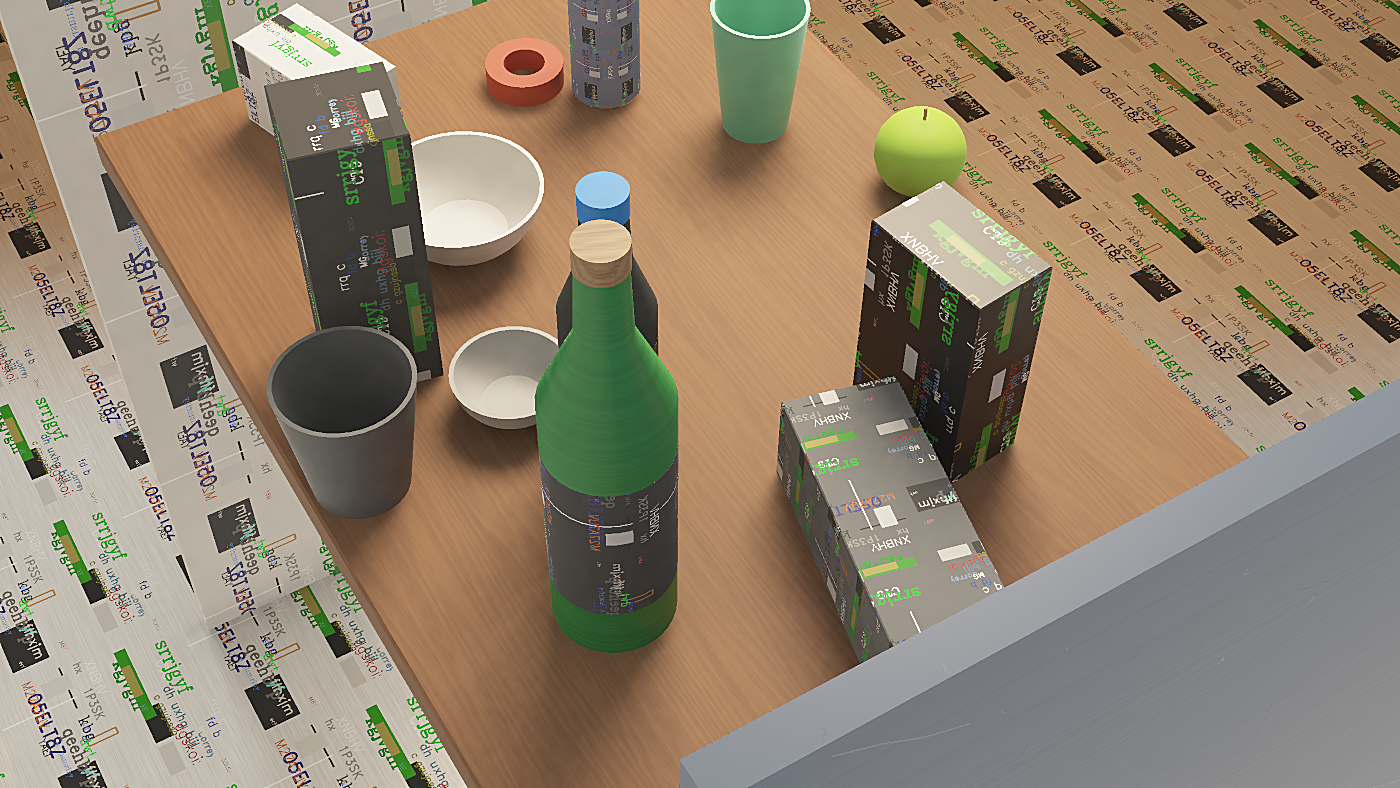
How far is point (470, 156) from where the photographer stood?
1326 millimetres

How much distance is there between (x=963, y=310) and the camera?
1.06 m

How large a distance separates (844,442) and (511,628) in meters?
0.23

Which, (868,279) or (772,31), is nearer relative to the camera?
(868,279)

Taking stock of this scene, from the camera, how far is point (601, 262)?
871mm

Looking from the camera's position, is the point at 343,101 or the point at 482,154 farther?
the point at 482,154

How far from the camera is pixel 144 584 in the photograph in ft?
7.34

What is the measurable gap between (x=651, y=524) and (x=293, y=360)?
26.4 centimetres

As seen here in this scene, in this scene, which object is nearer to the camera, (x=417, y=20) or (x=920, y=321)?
(x=920, y=321)

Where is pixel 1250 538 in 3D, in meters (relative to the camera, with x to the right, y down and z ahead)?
(0.206, 0.054, 0.684)

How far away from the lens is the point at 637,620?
1062mm

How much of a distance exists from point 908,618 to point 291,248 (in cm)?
54.6

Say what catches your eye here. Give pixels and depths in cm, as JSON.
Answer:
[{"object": "cup", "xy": [757, 64], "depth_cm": 131.5}, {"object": "bowl", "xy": [502, 375], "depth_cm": 121.9}]

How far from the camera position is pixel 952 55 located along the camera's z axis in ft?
9.62

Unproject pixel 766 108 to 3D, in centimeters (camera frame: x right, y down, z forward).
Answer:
(4.9, -21.1, 135.3)

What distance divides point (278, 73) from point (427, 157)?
0.12 meters

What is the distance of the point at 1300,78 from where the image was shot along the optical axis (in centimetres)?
290.6

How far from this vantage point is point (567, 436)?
37.13 inches
